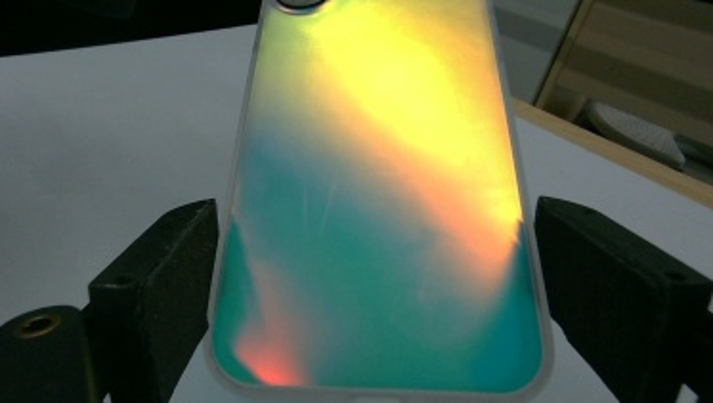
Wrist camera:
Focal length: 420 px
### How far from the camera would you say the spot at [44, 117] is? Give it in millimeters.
Close to 295 mm.

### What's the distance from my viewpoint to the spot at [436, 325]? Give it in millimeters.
I'd estimate 89 mm.

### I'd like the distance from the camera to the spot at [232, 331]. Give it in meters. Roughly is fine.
Close to 0.09 m.

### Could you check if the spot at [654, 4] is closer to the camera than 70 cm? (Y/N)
N.

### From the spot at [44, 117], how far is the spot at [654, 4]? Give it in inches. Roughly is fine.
It comes to 55 in.

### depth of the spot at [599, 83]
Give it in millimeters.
Close to 1293 mm.

